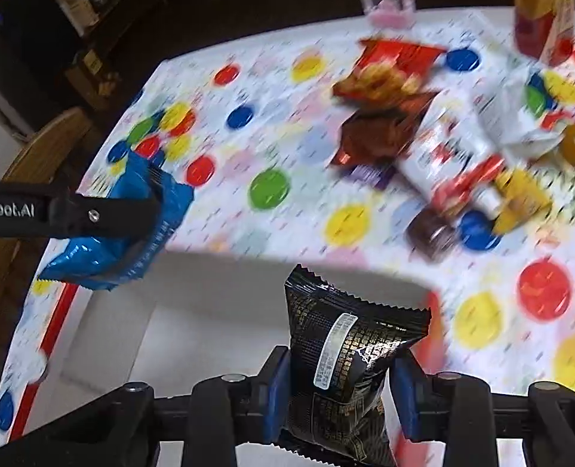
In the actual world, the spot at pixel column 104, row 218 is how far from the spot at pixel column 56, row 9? Around 97.2 inches
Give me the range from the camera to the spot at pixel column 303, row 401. Around 5.2 inches
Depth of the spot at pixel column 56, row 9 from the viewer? Around 77.7 inches
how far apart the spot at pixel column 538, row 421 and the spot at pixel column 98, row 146 Around 33.6 inches
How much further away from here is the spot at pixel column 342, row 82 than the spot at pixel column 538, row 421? Around 15.1 inches
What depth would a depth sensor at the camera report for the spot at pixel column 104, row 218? Around 7.3 inches
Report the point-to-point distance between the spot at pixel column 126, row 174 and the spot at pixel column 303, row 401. Around 5.6 inches
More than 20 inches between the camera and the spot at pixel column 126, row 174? No
